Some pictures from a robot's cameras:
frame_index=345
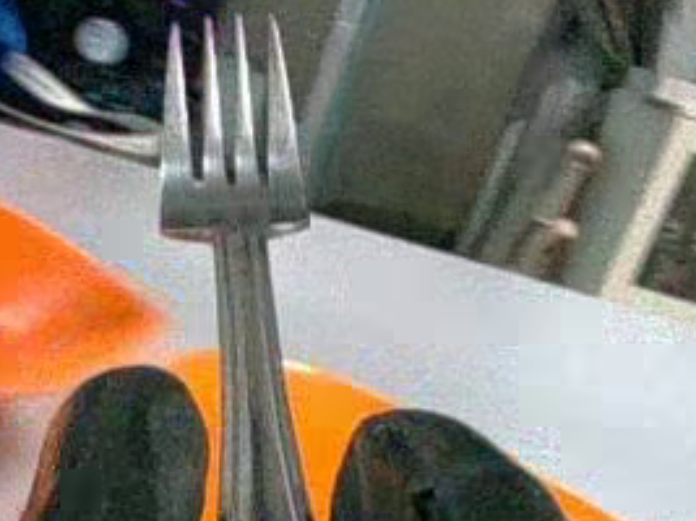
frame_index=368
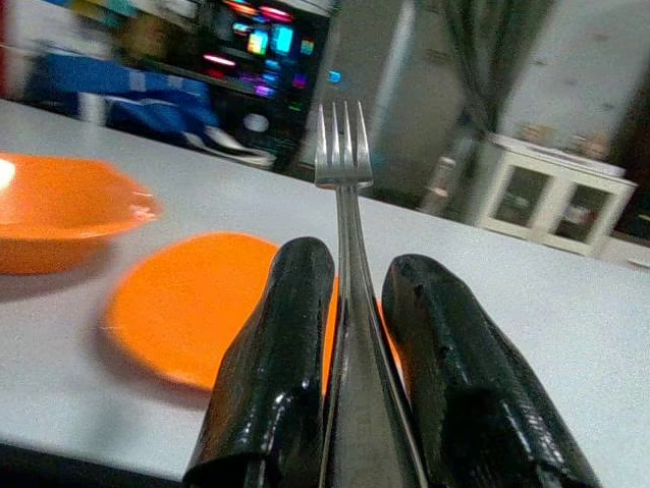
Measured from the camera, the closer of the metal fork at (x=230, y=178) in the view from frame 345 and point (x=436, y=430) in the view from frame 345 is point (x=436, y=430) in the view from frame 345.
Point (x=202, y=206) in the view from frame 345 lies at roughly 15 centimeters from the camera.
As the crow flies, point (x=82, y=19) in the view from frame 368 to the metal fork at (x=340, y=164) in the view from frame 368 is 112 centimeters.
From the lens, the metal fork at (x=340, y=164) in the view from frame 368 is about 15 centimeters away.
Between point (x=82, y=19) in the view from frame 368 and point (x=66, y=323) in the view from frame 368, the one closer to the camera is point (x=66, y=323) in the view from frame 368.
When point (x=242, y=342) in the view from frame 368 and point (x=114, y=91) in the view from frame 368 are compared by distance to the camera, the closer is point (x=242, y=342) in the view from frame 368.
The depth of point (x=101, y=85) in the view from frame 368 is 81 centimeters.
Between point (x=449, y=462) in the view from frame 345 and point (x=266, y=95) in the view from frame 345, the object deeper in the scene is point (x=266, y=95) in the view from frame 345.
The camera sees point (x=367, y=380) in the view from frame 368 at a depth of 7 centimeters.
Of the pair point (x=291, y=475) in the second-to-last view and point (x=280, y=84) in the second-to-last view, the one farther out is point (x=280, y=84) in the second-to-last view.
